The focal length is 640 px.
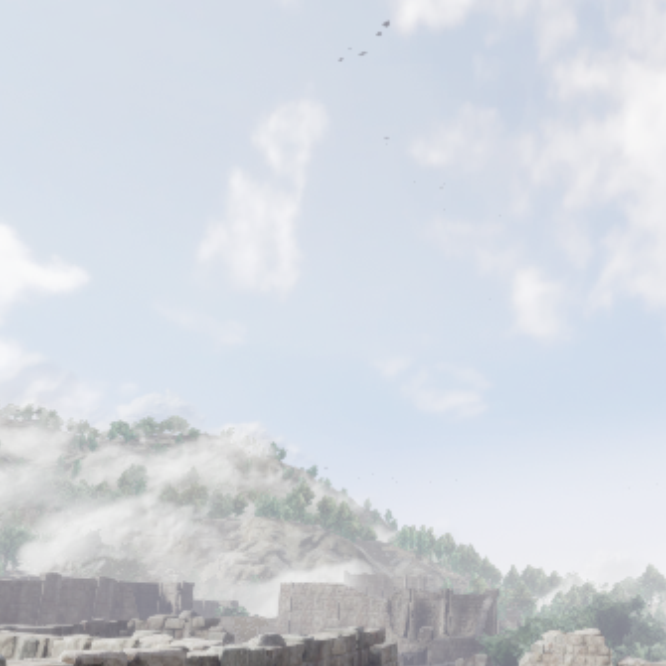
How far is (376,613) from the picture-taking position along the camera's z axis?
2263 inches

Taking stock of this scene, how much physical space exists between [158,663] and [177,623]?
14.3m

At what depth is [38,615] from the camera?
54592mm

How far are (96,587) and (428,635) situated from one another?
30.0 meters

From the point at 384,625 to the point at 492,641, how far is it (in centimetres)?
1589

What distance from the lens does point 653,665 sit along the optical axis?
46.4 feet

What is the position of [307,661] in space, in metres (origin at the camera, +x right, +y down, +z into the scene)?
(-0.45, 5.86, 10.48)

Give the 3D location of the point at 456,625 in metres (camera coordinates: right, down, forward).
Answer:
(13.12, 32.18, 62.58)

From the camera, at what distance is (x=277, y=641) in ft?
32.5

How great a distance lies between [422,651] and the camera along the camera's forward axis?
5270 centimetres

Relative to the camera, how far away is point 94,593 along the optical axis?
5778cm

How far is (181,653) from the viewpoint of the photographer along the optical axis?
25.0 feet

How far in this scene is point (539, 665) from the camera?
1528cm

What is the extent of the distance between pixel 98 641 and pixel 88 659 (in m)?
3.86

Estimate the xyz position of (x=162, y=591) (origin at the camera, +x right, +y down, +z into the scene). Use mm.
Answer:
(-18318, 29524, 70194)

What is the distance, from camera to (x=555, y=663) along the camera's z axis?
1514cm
